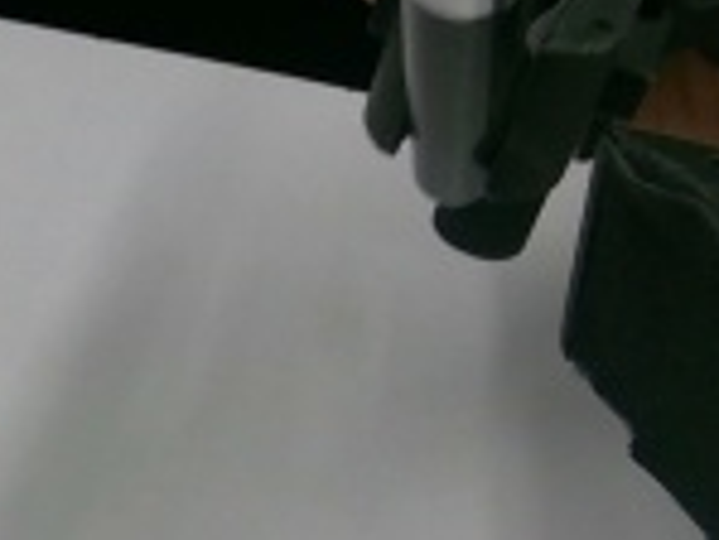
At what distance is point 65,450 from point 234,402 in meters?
0.06

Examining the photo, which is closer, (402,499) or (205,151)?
(402,499)

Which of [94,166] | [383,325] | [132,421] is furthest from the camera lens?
[94,166]

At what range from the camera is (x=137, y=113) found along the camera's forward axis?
45.7 cm

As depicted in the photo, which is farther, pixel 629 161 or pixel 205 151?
pixel 205 151

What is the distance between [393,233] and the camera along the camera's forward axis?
0.42 metres

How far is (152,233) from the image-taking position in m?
0.39

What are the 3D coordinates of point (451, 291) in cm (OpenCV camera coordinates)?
(3.1, 0.8, 40.1)

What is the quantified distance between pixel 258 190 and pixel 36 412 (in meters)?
0.16

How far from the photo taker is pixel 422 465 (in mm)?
322

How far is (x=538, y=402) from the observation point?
1.185 feet

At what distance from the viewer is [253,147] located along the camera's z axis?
45.5cm

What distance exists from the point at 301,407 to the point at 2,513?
10.1 cm

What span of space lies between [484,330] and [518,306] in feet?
0.08

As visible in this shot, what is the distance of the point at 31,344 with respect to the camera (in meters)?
0.32

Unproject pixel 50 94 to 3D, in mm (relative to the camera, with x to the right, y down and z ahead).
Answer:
(-138, -80, 455)

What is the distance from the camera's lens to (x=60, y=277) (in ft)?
1.15

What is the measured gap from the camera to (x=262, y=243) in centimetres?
39.7

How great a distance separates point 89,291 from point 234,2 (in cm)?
49.2

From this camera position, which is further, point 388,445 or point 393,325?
point 393,325

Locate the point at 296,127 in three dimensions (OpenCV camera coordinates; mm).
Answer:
(-30, -65, 481)

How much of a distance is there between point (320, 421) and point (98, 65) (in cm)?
24.6

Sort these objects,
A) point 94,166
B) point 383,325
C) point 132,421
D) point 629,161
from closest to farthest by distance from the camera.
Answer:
point 629,161 → point 132,421 → point 383,325 → point 94,166
